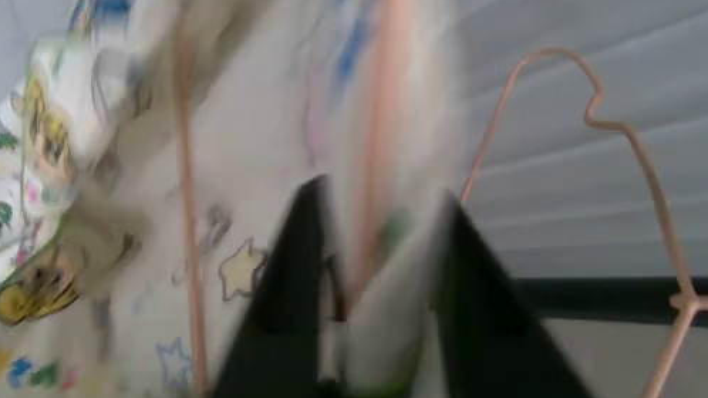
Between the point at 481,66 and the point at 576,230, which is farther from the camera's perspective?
the point at 576,230

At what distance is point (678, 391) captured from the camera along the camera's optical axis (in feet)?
3.491

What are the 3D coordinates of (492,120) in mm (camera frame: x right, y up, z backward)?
(284, 164, -973)

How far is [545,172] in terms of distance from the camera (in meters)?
1.066

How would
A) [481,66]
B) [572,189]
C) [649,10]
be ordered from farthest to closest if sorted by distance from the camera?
[572,189]
[481,66]
[649,10]

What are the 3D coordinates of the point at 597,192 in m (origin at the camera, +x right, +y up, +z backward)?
(0.544, 0.014, -1.060)

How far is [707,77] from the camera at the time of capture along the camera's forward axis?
727 millimetres

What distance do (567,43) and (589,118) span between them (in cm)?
18.6

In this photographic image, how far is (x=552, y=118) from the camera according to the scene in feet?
2.990

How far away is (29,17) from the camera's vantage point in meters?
0.913

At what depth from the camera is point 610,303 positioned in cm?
124.6

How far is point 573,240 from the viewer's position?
129.1 centimetres

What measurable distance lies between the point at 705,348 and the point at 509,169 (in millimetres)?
596

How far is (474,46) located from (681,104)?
350 mm

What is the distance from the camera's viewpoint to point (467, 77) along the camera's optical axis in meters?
0.885

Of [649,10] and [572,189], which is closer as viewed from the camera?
[649,10]

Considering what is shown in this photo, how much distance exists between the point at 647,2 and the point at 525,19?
0.159 meters

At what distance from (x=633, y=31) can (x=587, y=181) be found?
1.338 feet

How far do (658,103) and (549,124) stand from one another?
7.25 inches

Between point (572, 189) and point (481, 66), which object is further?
point (572, 189)

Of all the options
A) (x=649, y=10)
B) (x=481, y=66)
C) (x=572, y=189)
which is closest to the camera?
(x=649, y=10)

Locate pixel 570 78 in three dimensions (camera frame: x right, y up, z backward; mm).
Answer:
(372, 208, -817)

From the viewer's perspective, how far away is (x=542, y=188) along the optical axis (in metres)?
1.119
